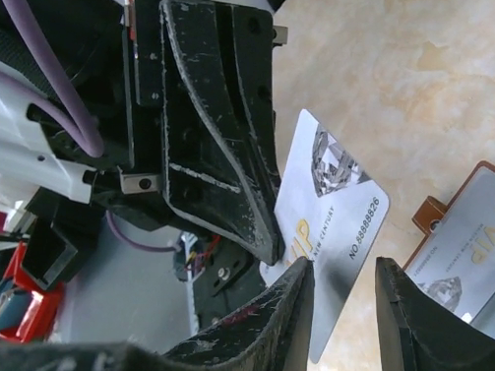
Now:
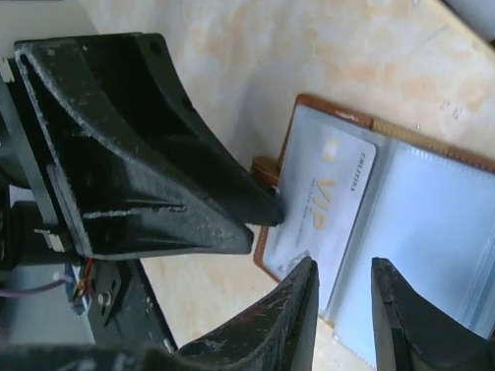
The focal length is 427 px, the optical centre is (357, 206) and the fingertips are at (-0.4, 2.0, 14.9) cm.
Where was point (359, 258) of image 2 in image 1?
out of view
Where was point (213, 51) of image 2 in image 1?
[399, 106]
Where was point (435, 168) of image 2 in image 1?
out of view
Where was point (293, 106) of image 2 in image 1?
[475, 167]
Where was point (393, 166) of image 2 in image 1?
out of view
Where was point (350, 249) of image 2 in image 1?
out of view
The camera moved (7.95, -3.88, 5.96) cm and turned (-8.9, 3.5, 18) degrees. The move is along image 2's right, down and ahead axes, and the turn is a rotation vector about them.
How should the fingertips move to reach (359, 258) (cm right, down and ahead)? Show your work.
Match in image 1: out of view, so can't triangulate
Depth by eye ≈ 19.3 cm
Right of the camera = (x − centre x) × depth ÷ focal length = (359 − 357) × 19.3 ÷ 427 = 0.1 cm
Down from the camera = (y − centre y) × depth ÷ focal length = (258 − 206) × 19.3 ÷ 427 = 2.4 cm
Offset = (right, down, depth) − fingertips = (0.1, 2.4, 19.3) − (-0.4, 2.0, 14.9) = (0.5, 0.4, 4.4) cm
Between the fingers? no
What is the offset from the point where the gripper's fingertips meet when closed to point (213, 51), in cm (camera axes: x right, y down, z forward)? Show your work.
Match in image 1: (399, 106)
Lens distortion: small
With the camera's turn undone = (399, 106) rotated by (8.9, -3.5, -18) degrees = (329, 30)
Shift in x = 329 − 213 = 116 px
Pixels from centre = 329 − 357 = -28 px
Depth = (focal length × move right − pixels from centre × move ahead) ÷ shift = (427 × 7.95 − (-28) × 5.96) ÷ 116 = (3394.65 − (-166.88)) ÷ 116 = 3561.53 ÷ 116 = 30.7 cm
Right of the camera ≈ -10.5 cm
Down from the camera ≈ -11.2 cm
Offset = (right, down, depth) − fingertips = (-10.5, -11.2, 30.7) − (-0.4, 2.0, 14.9) = (-10.1, -13.2, 15.8) cm
Between the fingers? no
